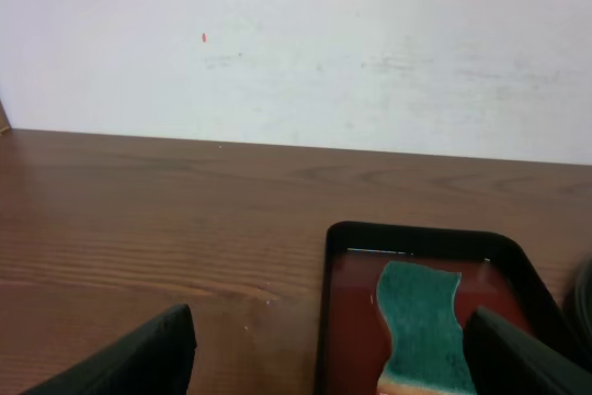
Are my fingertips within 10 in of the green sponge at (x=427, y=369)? yep
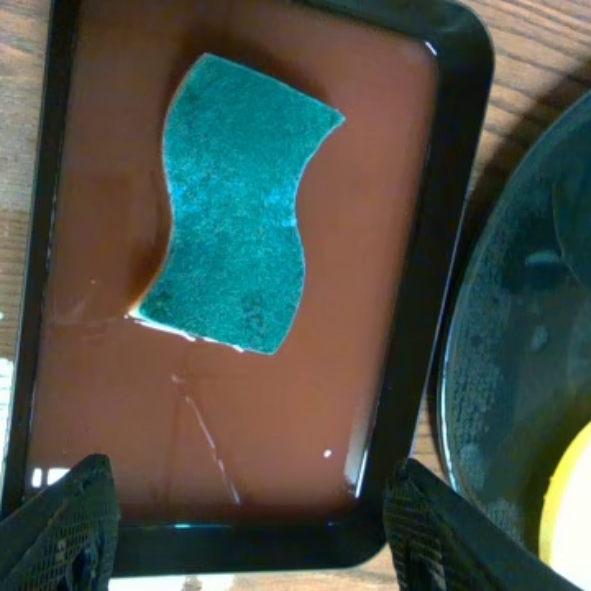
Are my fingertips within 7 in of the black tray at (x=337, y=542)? nope
